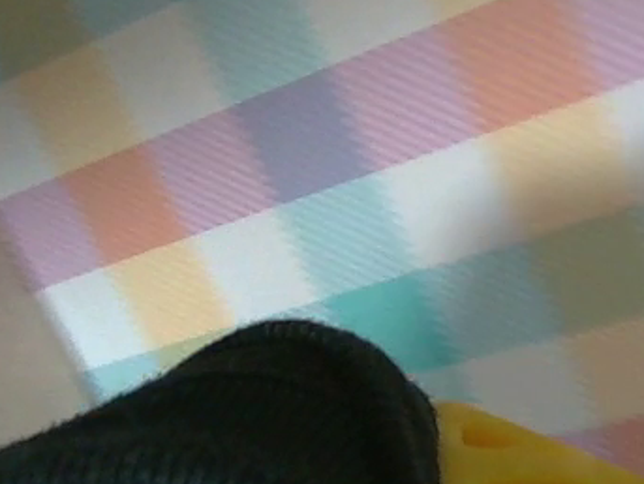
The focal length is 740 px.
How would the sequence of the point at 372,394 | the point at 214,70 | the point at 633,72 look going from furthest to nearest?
the point at 214,70 > the point at 633,72 > the point at 372,394

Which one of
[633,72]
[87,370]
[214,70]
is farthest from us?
[87,370]

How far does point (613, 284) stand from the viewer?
54.3 centimetres

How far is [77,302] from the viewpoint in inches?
27.44

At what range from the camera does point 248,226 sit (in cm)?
61.6

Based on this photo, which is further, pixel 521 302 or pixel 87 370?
pixel 87 370

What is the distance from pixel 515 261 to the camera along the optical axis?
56.0cm

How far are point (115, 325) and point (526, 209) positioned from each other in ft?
1.257

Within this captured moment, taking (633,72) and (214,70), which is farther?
(214,70)

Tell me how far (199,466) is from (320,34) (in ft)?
1.626

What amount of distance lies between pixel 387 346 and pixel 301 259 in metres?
0.102

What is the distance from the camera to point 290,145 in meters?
0.576

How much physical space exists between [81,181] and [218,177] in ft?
0.409

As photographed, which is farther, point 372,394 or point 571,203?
point 571,203

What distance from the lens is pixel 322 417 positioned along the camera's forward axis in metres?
0.076

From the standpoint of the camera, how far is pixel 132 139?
2.017 feet

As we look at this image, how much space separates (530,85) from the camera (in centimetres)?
50.1

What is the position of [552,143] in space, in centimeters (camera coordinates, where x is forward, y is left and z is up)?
(51.3, -16.6, 7.0)

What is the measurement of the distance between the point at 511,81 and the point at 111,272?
385mm

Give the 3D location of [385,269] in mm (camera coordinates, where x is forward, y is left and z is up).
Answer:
(595, -52, -21)

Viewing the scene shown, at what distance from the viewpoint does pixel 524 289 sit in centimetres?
56.7

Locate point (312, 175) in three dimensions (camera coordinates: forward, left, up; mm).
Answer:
(581, 7, 53)

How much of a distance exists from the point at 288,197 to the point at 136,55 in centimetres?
16.3
